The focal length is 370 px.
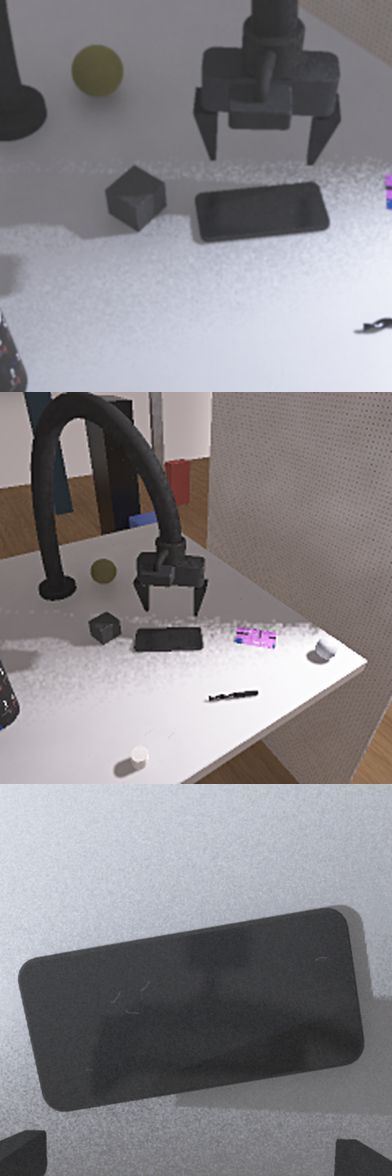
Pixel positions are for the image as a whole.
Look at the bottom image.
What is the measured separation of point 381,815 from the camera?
0.514 feet

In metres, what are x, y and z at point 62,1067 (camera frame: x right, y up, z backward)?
(-0.057, -0.038, -0.165)

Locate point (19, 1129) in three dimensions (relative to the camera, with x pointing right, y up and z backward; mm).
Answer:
(-81, -69, -178)

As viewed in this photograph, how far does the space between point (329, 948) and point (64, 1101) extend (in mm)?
132

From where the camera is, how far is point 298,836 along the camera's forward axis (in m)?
0.159

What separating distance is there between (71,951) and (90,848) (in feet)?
0.148

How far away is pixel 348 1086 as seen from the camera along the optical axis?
6.58 inches

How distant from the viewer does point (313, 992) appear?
0.513ft

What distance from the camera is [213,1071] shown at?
0.162 meters

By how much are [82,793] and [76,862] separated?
0.029m

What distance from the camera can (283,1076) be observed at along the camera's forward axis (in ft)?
0.553

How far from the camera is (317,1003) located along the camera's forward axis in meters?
0.157

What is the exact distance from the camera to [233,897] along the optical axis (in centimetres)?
16.3

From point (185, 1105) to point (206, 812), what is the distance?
0.130 m

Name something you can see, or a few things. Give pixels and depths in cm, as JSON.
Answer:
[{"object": "phone", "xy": [192, 1009], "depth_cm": 16.0}]
